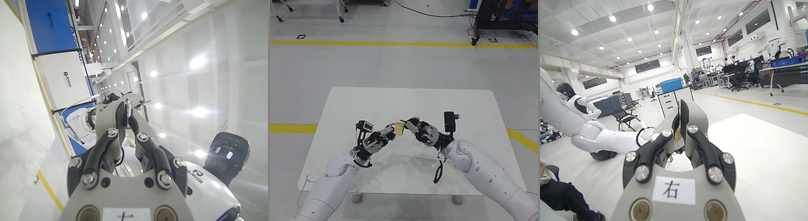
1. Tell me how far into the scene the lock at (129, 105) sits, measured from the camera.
The lock at (129, 105) sits about 13 cm away.
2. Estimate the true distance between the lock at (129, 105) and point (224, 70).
I'd say 501 cm.
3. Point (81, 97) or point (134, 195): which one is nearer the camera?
Point (134, 195) is closer to the camera.
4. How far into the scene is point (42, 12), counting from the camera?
Point (42, 12) sits about 208 cm away.
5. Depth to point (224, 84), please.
Depth: 378 cm.
